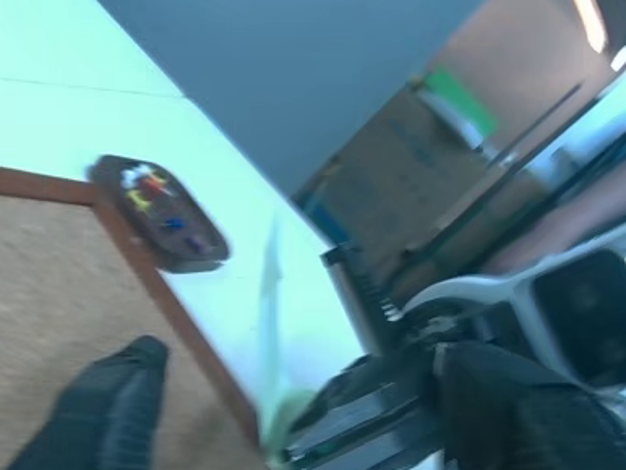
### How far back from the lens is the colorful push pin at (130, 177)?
Approx. 40.1 cm.

